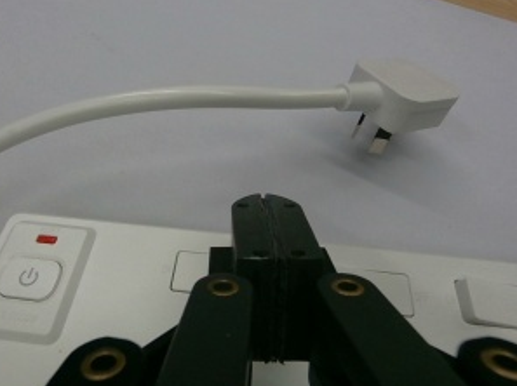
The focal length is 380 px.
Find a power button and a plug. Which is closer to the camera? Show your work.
Power button: at (30, 275), depth ~ 11.5 cm
Plug: at (415, 103), depth ~ 14.6 cm
Comparison: 11.5 < 14.6
Answer: power button
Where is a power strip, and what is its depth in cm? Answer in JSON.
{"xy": [84, 280], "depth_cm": 11.6}
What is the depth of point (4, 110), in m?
0.196
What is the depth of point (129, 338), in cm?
10.6
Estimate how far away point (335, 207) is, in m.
0.162
